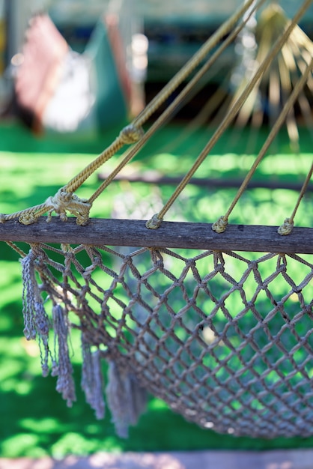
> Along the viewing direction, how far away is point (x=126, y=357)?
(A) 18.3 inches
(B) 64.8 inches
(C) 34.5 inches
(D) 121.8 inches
B
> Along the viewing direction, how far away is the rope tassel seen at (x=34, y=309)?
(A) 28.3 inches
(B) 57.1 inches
B
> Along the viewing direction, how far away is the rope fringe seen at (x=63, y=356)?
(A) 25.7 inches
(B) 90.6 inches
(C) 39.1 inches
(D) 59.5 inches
D
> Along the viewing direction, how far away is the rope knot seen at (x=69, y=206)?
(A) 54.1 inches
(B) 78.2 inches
A
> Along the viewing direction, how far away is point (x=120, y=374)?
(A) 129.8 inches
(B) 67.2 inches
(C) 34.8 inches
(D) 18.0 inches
B
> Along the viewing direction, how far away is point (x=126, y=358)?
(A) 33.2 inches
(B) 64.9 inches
B
